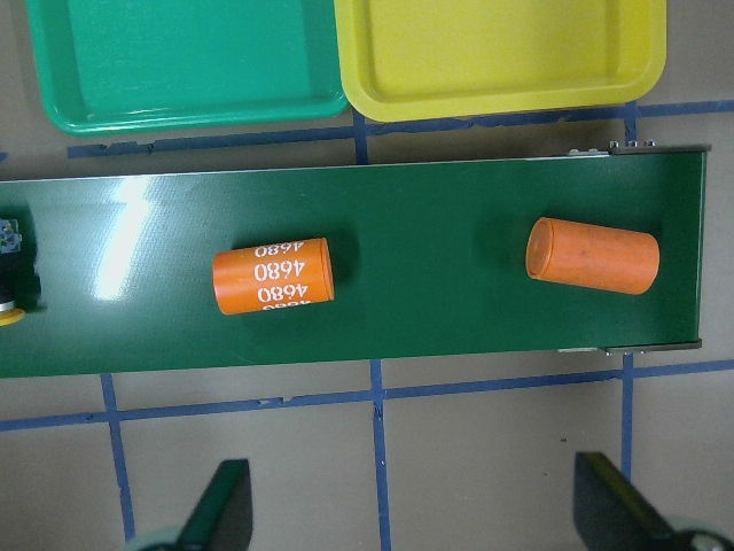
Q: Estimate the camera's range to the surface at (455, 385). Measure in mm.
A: Around 500 mm.
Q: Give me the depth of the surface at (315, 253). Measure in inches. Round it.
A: Around 15 in.
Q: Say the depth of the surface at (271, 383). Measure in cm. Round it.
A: Around 49 cm.
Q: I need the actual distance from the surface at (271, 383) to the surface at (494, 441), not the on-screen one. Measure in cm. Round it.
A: Around 22 cm.
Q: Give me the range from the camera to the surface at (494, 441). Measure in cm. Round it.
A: Around 51 cm.
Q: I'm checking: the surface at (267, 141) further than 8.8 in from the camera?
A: Yes.
